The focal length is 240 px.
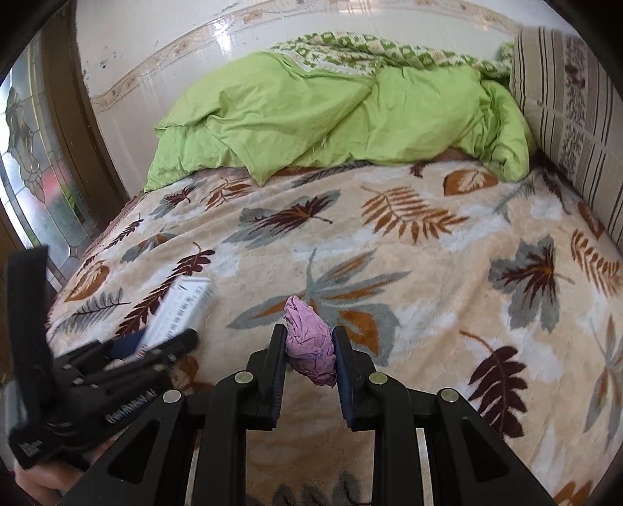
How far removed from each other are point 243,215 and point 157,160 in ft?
1.574

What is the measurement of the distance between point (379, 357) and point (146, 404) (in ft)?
0.536

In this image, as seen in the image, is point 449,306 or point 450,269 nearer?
point 449,306

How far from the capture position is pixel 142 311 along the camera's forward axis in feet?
0.827

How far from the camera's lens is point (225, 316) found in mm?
231

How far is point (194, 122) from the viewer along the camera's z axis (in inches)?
17.84

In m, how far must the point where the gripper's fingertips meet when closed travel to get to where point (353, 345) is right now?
0.073

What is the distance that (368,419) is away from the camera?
0.062m

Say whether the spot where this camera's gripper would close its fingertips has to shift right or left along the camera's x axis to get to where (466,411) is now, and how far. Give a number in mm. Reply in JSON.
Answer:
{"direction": "right", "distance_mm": 48}

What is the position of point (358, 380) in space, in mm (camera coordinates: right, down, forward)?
(18, 39, 75)

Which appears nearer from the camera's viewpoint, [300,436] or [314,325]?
[314,325]

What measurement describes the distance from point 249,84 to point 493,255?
0.559 m

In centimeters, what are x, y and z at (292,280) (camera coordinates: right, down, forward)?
(-1.6, 1.3, 25.3)

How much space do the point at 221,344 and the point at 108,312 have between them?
0.723 ft

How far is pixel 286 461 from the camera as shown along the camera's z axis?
0.122 metres

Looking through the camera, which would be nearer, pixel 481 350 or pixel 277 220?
pixel 481 350

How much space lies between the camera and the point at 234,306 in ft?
0.785

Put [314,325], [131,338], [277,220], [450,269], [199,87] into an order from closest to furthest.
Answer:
[314,325] < [131,338] < [450,269] < [277,220] < [199,87]

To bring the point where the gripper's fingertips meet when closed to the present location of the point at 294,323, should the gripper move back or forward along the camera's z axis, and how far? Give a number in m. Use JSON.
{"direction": "back", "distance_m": 0.018}

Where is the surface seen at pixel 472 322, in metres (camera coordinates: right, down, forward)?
(0.145, 0.047, 0.171)

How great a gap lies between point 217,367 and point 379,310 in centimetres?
15.4

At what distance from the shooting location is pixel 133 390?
86 mm

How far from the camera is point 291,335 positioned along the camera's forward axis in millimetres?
105

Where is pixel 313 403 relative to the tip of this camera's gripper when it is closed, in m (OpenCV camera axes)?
(0.003, 0.061, 0.025)

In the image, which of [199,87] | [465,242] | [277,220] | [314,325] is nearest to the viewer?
[314,325]

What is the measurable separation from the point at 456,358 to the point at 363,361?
4.72 inches

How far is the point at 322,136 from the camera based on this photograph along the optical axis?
17.47 inches
